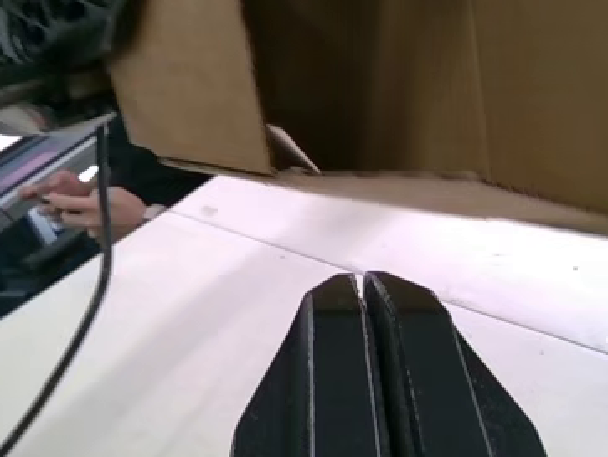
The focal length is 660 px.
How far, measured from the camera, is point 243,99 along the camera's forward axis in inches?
4.80

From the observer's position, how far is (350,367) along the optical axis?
0.07 meters

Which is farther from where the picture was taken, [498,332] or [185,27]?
[498,332]

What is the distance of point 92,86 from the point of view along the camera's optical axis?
0.609ft

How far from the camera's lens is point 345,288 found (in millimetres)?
90

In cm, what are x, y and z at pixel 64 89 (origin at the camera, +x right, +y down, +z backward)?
(-6.5, -3.8, -18.3)

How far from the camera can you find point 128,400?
45.5 centimetres

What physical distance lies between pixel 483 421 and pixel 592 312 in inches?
12.68

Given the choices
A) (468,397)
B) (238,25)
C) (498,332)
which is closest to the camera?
(468,397)

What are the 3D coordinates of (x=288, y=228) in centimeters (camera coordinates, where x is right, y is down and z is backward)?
(-1.3, 0.0, -58.5)

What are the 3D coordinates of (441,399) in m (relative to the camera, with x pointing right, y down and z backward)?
(0.014, 0.018, -0.067)

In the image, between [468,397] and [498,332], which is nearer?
[468,397]

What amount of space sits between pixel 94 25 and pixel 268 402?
10.7 cm

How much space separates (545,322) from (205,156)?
28.3 cm

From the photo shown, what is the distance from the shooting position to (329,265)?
50.3 cm

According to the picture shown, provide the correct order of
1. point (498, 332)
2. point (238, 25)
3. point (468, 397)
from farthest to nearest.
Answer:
point (498, 332)
point (238, 25)
point (468, 397)

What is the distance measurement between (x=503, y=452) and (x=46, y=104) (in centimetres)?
16.2

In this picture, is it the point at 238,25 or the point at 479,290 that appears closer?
the point at 238,25

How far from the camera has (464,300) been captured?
0.41 metres

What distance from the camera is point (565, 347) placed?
0.34m

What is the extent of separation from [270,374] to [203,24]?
75mm

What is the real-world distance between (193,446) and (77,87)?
0.879 ft

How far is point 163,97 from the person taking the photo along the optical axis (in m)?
0.14
